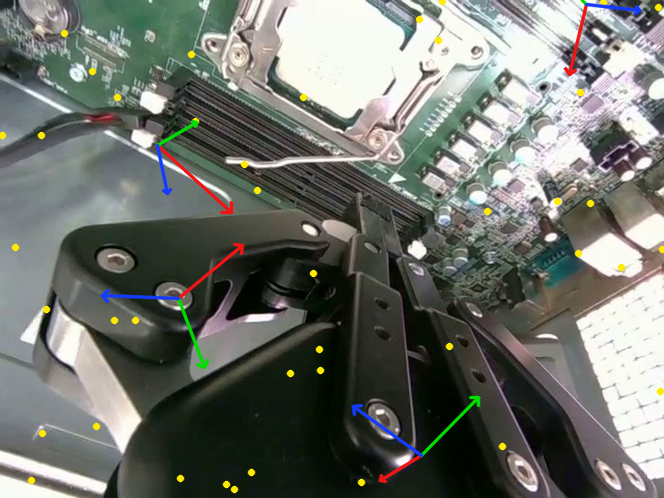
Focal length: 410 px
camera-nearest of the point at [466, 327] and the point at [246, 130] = The point at [466, 327].
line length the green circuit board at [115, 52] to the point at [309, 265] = 5.8 in.
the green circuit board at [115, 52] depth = 7.2 in.
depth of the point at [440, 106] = 7.0 in.
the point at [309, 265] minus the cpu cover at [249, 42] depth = -2.1 in.
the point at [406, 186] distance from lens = 8.2 in.
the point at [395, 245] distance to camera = 5.5 in.
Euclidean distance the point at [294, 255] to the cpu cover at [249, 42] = 4.1 in.
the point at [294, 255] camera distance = 4.3 in.
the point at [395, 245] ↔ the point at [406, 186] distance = 3.0 in.
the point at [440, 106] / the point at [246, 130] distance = 3.6 in.
